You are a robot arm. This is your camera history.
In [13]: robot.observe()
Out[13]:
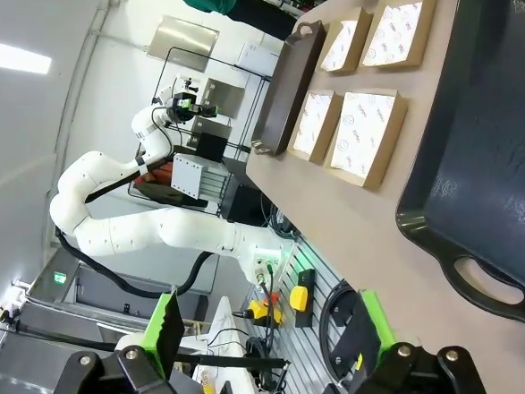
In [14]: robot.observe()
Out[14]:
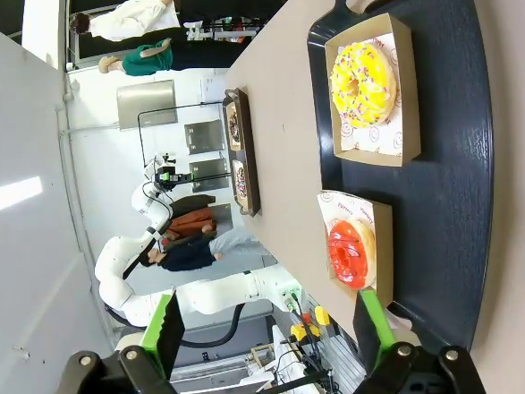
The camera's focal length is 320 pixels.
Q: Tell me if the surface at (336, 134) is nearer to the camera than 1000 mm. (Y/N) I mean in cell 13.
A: Y
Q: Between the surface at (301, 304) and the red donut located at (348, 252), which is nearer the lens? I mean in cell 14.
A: The red donut located at (348, 252)
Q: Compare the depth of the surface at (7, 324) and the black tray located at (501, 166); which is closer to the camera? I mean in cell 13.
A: The black tray located at (501, 166)
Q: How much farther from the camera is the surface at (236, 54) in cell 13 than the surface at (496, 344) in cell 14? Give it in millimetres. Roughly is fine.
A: 3748 mm
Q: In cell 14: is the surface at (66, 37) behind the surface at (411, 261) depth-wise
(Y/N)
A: Y
